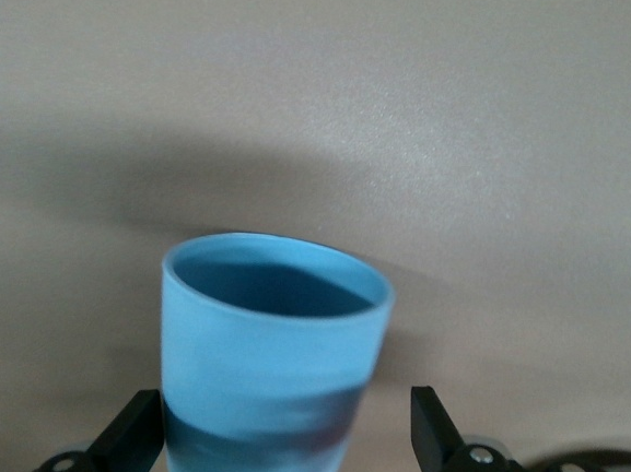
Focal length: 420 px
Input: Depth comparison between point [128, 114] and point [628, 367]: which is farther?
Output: point [628, 367]
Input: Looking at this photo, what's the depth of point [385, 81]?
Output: 16.0 centimeters
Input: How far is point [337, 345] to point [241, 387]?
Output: 3.0 centimeters
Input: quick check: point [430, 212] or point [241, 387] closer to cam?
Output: point [241, 387]
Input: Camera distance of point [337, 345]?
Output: 12.5 centimeters
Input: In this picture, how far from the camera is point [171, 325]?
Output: 12.7 centimeters
